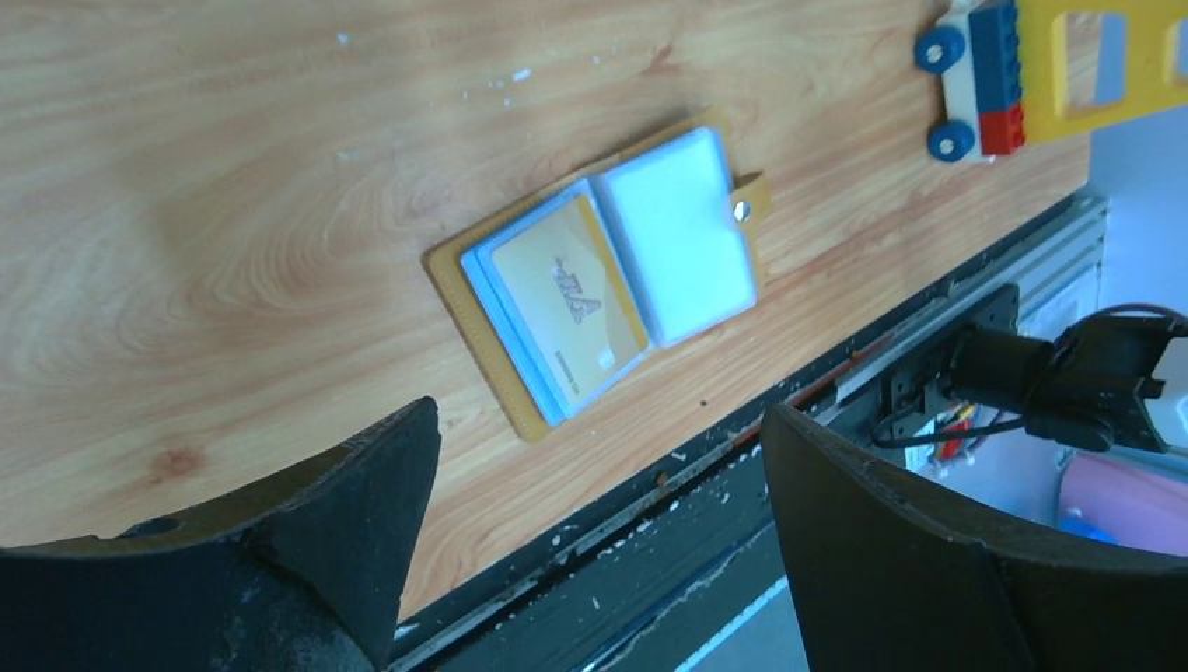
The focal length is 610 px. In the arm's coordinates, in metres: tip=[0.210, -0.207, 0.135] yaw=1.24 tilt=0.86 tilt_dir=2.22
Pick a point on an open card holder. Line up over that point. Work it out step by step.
Open card holder: pixel (687, 224)
Spot straight below the gripper: (433, 327)
Error right in the picture: about 0.114 m
Error up in the picture: about 0.043 m
Picture right, in the arm's axes = (cos(yaw), sin(yaw)) = (cos(1.24), sin(1.24)) = (0.325, 0.946)
Picture up, in the arm's axes = (-sin(yaw), cos(yaw)) = (-0.946, 0.325)
Move = error right * picture right + error up * picture up = 0.114 * (0.325, 0.946) + 0.043 * (-0.946, 0.325) = (-0.004, 0.122) m
Goal = tip + move = (0.210, -0.207) + (-0.004, 0.122) = (0.206, -0.085) m
Distance to move = sqrt((-0.004)^2 + 0.122^2) = 0.122 m
Lined up before moving (within 0.02 m)? 0.122 >= 0.02, so no
